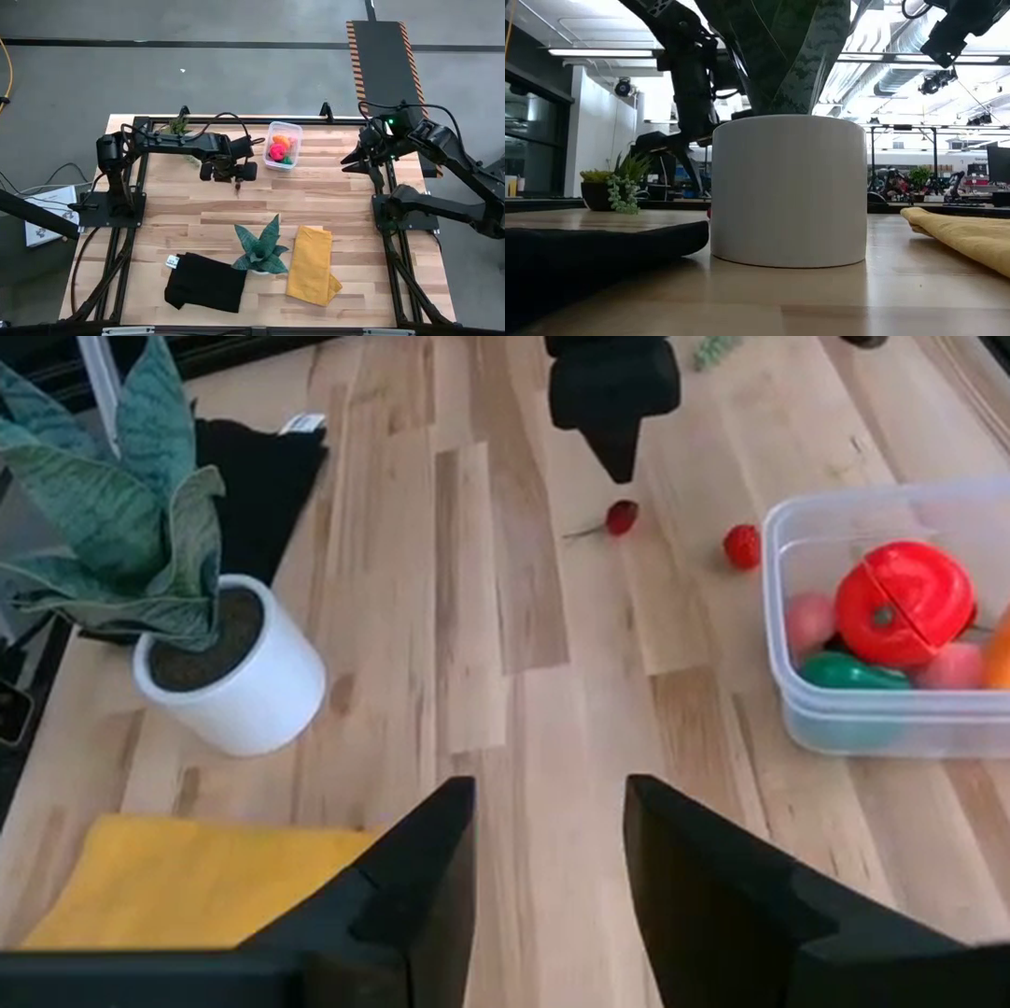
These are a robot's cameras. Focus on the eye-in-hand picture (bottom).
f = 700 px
The remaining forward travel before the fingers are even with the tub at (964, 620) is 0.220 m.
The sideways correction needed to align the end effector with the tub at (964, 620) is 0.210 m right.
Right now, the cherry at (622, 516) is 0.394 m from the gripper tips.
Along the tool axis, the white pot at (233, 675) sits beyond the tool tip by 0.278 m.
In the left-right direction, the white pot at (233, 675) is displaced from the claw by 0.160 m left.
